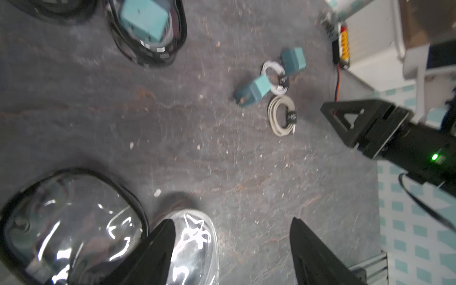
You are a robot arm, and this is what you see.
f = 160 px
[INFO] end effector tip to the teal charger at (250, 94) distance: 7.1 inches.
